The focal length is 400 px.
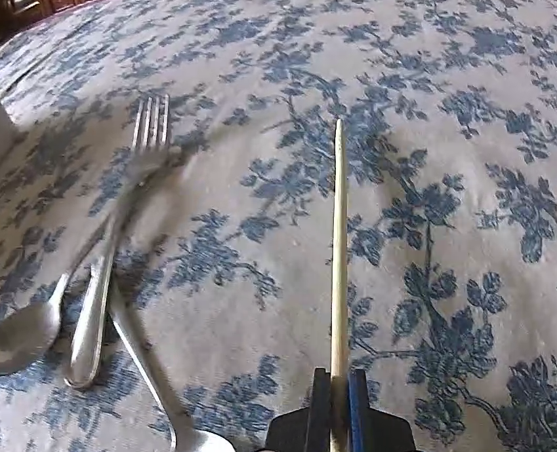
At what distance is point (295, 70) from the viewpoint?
10.94 inches

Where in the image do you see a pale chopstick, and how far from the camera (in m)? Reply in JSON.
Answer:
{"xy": [337, 261], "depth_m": 0.151}

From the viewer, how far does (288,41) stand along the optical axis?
31.5 centimetres

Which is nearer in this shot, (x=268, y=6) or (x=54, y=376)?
(x=54, y=376)

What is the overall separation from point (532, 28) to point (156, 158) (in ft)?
1.151

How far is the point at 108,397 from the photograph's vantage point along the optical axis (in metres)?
0.145

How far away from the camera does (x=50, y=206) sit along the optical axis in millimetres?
236

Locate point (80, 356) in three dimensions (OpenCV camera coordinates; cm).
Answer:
(-9.1, 5.4, 16.0)

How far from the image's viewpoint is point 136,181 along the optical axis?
0.746 feet

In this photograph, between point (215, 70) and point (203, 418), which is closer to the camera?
point (203, 418)

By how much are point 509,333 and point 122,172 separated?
22.5cm

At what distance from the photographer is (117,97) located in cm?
31.2

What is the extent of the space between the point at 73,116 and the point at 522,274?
34.9 centimetres

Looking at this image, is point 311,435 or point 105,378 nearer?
point 311,435

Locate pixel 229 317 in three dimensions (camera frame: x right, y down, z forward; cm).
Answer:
(-2.0, 3.6, 15.8)

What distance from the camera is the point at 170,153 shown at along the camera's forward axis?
238 millimetres

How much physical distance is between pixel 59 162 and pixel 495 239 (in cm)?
28.6

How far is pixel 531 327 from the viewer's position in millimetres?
129

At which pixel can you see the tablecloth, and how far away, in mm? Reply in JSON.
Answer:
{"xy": [473, 117], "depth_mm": 214}
